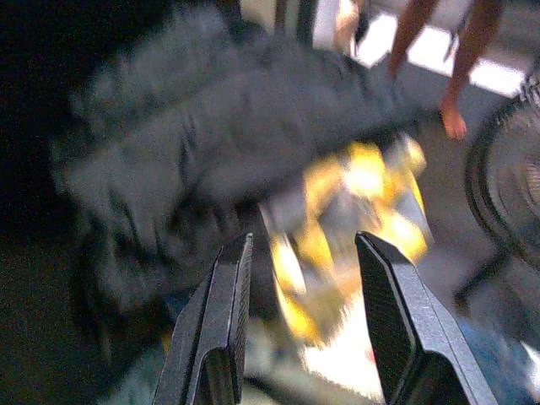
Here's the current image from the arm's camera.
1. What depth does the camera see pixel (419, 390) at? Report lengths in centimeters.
7.3 cm
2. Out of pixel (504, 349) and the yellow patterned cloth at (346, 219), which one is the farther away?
pixel (504, 349)
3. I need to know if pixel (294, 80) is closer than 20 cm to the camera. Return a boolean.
false
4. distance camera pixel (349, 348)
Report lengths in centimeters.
54.4 cm
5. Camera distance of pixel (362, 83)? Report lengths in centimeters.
35.4 cm
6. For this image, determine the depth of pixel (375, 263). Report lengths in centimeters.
9.6 cm
